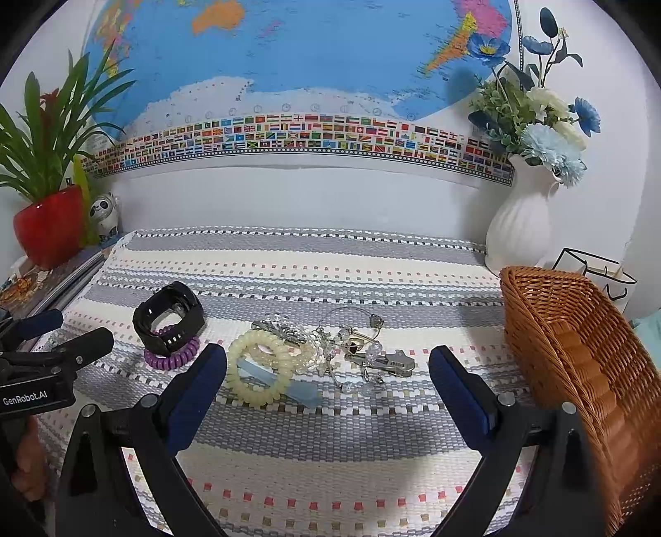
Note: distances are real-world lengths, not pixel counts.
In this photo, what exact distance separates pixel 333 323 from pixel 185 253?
0.789ft

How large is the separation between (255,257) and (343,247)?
11.8cm

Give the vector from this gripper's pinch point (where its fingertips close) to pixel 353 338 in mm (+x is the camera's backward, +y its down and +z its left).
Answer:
(-91, 20, -20)

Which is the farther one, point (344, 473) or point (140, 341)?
point (140, 341)

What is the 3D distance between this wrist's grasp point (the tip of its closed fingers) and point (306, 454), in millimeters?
79

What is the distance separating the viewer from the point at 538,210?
24.3 cm

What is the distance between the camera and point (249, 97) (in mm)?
289

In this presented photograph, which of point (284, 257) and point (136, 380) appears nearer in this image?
point (136, 380)

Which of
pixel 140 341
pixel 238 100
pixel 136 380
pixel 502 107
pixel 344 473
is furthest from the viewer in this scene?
pixel 238 100

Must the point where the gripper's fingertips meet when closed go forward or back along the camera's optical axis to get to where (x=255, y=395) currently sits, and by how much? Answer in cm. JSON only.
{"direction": "forward", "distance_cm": 2.7}

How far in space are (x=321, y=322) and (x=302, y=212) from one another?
205 mm

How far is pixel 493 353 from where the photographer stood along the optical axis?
19.9 centimetres

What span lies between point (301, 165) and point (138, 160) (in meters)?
0.32

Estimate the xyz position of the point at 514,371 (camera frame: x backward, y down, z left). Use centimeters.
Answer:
(-17.7, 9.0, -17.2)

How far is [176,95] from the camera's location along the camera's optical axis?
278 mm

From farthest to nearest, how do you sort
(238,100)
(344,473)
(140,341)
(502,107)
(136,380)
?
(238,100), (502,107), (140,341), (136,380), (344,473)

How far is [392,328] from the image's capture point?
232mm

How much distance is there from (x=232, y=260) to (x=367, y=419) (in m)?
0.25

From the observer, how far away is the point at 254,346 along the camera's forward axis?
7.14 inches

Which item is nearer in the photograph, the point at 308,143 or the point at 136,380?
the point at 136,380

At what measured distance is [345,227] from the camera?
392mm

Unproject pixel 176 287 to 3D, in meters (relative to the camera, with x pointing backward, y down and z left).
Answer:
(-0.205, 0.012, 0.142)

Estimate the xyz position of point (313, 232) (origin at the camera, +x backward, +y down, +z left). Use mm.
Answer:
(-365, -61, 23)

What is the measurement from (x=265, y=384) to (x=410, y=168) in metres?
0.33

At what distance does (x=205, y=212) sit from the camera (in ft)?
1.27

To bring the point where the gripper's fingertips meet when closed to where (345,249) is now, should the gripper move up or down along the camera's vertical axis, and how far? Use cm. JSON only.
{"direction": "up", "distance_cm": 7.1}

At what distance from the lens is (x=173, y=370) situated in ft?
0.57
